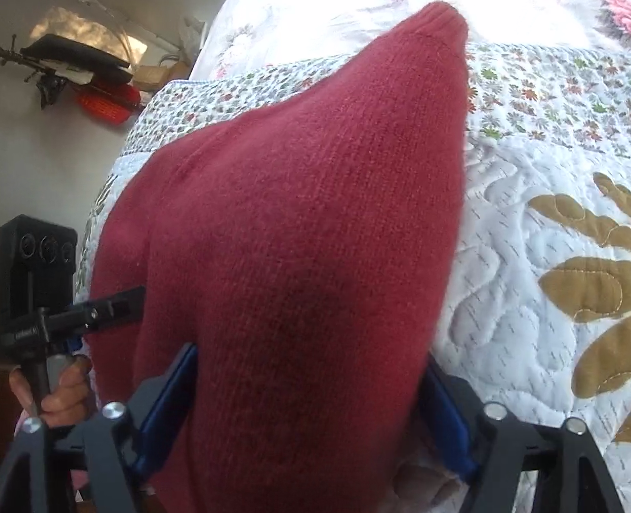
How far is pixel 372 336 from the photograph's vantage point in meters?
0.077

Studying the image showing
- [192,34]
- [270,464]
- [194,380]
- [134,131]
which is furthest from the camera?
[192,34]

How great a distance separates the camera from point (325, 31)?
54.6 cm

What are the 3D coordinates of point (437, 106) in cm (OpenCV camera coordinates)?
(4.0, -4.9, 9.0)

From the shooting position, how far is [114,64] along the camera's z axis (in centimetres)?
138.1

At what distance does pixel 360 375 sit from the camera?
3.01 inches

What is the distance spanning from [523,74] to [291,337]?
10.83 inches

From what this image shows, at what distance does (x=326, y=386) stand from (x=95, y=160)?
2.467 metres

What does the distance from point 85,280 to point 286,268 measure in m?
0.398

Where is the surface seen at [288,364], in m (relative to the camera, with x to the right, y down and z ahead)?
(-0.007, 0.027, 0.074)

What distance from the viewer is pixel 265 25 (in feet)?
2.294

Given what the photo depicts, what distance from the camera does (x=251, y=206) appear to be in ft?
0.281

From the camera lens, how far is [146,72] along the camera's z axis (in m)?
1.896

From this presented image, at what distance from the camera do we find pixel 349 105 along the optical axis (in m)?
0.088

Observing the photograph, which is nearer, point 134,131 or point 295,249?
point 295,249

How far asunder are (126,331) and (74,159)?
7.566ft

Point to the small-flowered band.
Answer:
[585,96]

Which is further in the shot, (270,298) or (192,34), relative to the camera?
(192,34)
